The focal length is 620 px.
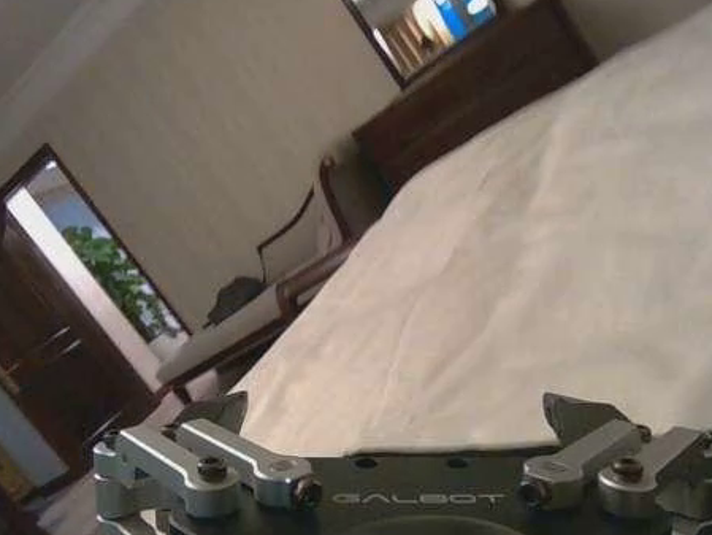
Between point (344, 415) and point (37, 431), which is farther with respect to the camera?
point (37, 431)

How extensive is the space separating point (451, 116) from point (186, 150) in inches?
73.03

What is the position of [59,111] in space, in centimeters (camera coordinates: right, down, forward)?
(-198.0, -104.0, 416.3)

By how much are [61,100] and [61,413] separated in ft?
7.16

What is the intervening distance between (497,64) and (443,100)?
0.968 feet

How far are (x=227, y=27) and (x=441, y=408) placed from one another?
11.856 ft

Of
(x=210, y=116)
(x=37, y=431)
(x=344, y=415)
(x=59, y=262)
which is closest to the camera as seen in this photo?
(x=344, y=415)

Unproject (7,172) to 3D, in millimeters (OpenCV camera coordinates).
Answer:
(-2488, -680, 4452)

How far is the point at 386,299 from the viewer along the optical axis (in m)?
0.70

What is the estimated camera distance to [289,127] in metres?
3.71

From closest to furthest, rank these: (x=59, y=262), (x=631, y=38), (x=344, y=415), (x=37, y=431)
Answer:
(x=344, y=415), (x=631, y=38), (x=37, y=431), (x=59, y=262)

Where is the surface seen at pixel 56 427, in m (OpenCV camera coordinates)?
(-2.113, 1.133, 4.417)

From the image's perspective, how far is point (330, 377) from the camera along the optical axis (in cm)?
57.6

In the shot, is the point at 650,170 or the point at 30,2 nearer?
the point at 650,170

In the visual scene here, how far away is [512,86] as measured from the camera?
280.1 centimetres

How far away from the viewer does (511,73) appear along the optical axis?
2783 mm

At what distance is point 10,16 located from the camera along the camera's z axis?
3297mm

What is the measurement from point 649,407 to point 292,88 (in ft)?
11.67

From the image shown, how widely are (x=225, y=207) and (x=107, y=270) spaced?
1902mm

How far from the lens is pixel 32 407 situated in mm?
4354

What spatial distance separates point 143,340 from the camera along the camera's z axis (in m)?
5.21

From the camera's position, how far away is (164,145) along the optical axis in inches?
158.09

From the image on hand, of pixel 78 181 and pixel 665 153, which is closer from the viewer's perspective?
pixel 665 153
